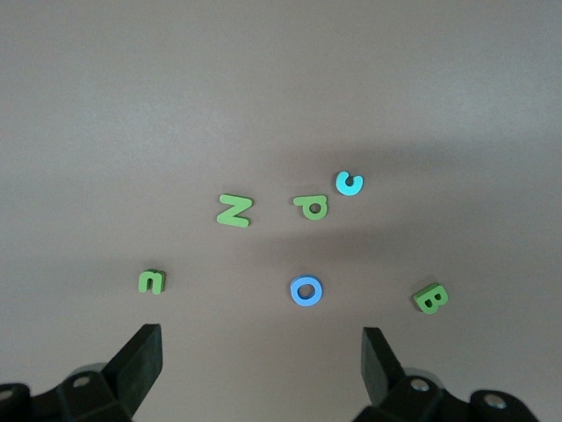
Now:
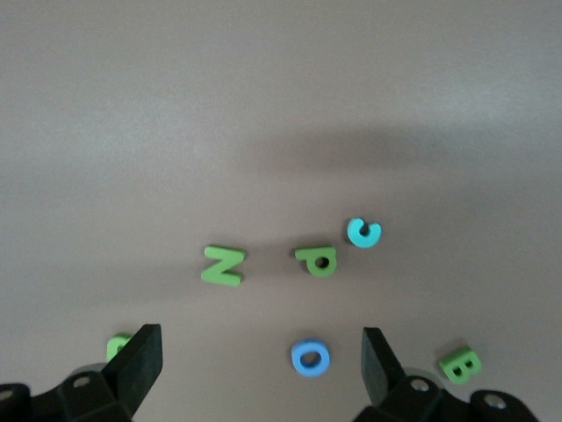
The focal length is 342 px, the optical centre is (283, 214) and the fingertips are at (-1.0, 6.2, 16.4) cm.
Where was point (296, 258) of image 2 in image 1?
[294, 204]
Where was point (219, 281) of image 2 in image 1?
[231, 223]
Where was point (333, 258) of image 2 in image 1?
[324, 204]
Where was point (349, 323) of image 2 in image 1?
[338, 261]
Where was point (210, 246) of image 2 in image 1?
[224, 194]
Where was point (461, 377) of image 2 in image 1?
[431, 308]
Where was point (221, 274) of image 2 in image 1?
[233, 217]
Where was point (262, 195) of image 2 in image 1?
[267, 152]
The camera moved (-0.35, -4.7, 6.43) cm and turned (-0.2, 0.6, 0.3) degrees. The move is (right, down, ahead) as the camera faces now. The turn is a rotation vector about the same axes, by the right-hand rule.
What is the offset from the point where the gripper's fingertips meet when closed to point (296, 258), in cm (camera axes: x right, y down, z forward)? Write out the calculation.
Same point in image 1: (294, 204)
Lens distortion: small
With the camera's turn undone = (294, 204) rotated by (0.2, -0.6, -0.3) degrees = (290, 203)
Disparity in y = 203 − 258 = -55 px
Pixels from centre = 203 − 214 = -11 px
Depth = (focal length × move down − pixels from centre × move ahead) ÷ disparity = (342 × (-4.7) − (-11) × 6.43) ÷ (-55) = (-1607.4 − (-70.73)) ÷ (-55) = -1536.67 ÷ (-55) = 27.9 cm
Right of the camera = (x − centre x) × depth ÷ focal length = (296 − 283) × 27.9 ÷ 342 = 1.1 cm
Down from the camera = (y − centre y) × depth ÷ focal length = (258 − 214) × 27.9 ÷ 342 = 3.6 cm
Offset = (right, down, depth) − fingertips = (1.1, 3.6, 27.9) − (-1.0, 6.2, 16.4) = (2.1, -2.6, 11.5) cm
Between the fingers? no
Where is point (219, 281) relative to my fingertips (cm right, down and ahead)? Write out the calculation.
Same point in image 1: (231, 223)
Lens distortion: small
With the camera's turn undone = (231, 223) rotated by (0.2, -0.6, -0.3) degrees = (227, 222)
Disparity in y = 222 − 281 = -59 px
Pixels from centre = 222 − 214 = 8 px
Depth = (focal length × move down − pixels from centre × move ahead) ÷ disparity = (342 × (-4.7) − 8 × 6.43) ÷ (-59) = (-1607.4 − 51.44) ÷ (-59) = -1658.84 ÷ (-59) = 28.1 cm
Right of the camera = (x − centre x) × depth ÷ focal length = (219 − 283) × 28.1 ÷ 342 = -5.3 cm
Down from the camera = (y − centre y) × depth ÷ focal length = (281 − 214) × 28.1 ÷ 342 = 5.5 cm
Offset = (right, down, depth) − fingertips = (-5.3, 5.5, 28.1) − (-1.0, 6.2, 16.4) = (-4.3, -0.7, 11.7) cm
Between the fingers? no
